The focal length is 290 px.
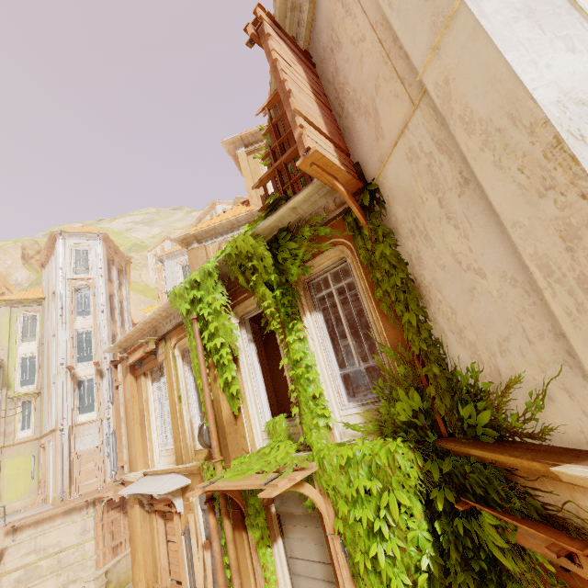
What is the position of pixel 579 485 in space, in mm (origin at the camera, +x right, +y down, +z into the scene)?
(2280, 1531, 2350)

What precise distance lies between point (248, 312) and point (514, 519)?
5.86m

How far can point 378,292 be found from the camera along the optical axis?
4.79 meters

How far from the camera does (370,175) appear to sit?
488 centimetres

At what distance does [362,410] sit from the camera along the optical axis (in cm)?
498

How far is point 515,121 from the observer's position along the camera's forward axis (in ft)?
7.66

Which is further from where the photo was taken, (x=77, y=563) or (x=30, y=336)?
(x=30, y=336)

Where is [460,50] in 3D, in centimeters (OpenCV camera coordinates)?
(152, -222, 267)

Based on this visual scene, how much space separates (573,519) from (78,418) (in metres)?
27.3

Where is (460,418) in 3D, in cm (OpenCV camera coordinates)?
(211, 157, 372)

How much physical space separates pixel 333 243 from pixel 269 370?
20.2ft

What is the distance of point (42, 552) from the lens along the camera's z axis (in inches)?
656

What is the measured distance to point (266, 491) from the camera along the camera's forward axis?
434 cm

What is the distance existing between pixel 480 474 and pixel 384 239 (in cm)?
321

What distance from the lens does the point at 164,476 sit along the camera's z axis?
862 centimetres

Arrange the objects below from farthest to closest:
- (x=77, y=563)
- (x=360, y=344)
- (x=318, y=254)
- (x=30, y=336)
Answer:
(x=30, y=336) → (x=77, y=563) → (x=360, y=344) → (x=318, y=254)

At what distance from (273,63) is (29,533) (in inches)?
1012

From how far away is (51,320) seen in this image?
25.0m

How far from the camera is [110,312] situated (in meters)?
27.1

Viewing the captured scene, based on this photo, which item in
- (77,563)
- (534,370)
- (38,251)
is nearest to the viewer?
(534,370)

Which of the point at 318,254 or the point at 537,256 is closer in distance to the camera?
the point at 537,256

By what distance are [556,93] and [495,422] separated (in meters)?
3.12
